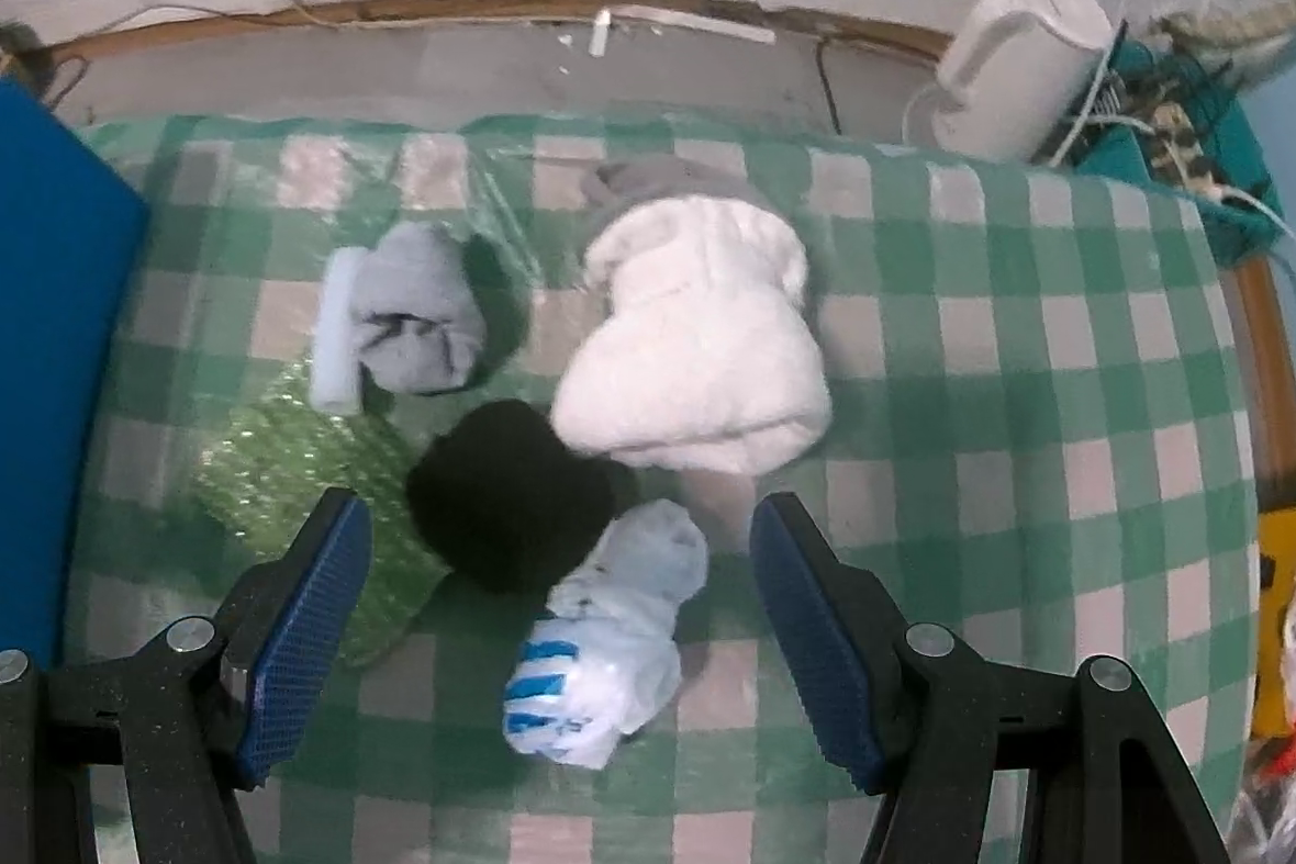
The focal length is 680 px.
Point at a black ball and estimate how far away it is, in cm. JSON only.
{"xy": [509, 500], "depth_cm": 21.0}
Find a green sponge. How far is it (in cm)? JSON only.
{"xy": [300, 467], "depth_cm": 24.1}
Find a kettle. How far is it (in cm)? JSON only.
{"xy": [1015, 66], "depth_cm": 54.3}
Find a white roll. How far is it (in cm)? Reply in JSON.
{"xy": [336, 335], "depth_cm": 25.1}
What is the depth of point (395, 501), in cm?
23.7
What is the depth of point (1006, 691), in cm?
6.5
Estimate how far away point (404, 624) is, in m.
0.229
